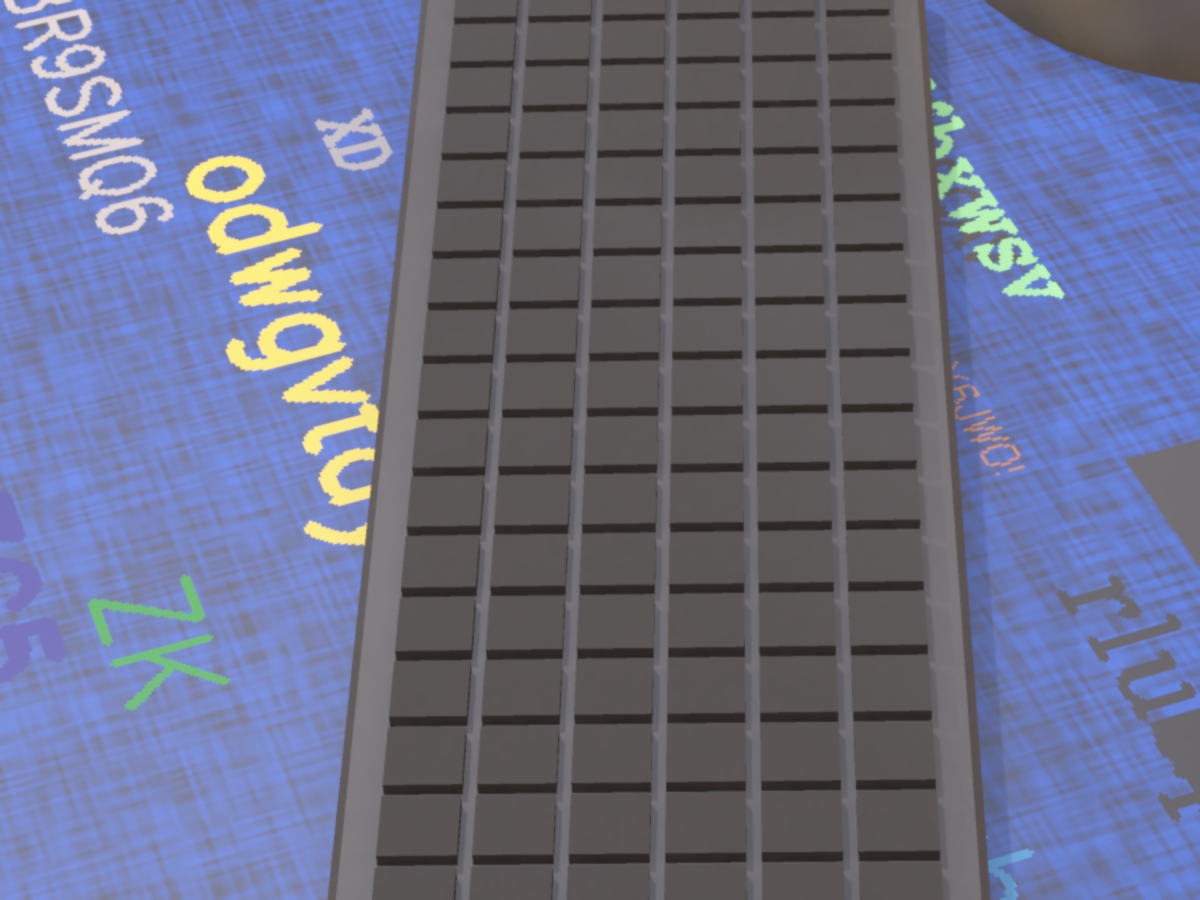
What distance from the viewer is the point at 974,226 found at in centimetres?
88.5

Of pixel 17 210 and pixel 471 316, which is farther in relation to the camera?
pixel 17 210

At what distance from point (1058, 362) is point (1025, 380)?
1.0 centimetres

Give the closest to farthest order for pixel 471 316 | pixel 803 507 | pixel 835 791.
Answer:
pixel 835 791, pixel 803 507, pixel 471 316

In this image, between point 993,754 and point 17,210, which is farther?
point 17,210

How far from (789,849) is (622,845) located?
0.033 metres

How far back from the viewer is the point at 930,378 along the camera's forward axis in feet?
2.699

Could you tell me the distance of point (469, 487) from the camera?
797mm

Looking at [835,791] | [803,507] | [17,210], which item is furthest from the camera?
[17,210]

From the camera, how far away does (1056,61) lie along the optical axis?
93.4cm

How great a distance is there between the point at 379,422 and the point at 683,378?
69 millimetres

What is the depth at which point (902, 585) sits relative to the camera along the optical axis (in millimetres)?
771

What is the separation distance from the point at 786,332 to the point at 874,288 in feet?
0.084

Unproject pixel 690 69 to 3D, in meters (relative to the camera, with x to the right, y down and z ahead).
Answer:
(0.023, -0.095, 0.909)

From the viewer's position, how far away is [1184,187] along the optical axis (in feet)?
2.930

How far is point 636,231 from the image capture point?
862 mm

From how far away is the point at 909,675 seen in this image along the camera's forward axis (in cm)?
74.9

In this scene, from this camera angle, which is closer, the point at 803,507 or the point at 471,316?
the point at 803,507

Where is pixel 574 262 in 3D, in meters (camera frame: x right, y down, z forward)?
(-0.006, -0.044, 0.854)

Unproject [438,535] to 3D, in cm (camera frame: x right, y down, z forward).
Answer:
(-3.5, 1.9, 79.0)

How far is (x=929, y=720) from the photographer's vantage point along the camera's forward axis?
743mm

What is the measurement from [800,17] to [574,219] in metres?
0.098

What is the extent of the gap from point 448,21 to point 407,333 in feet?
0.407
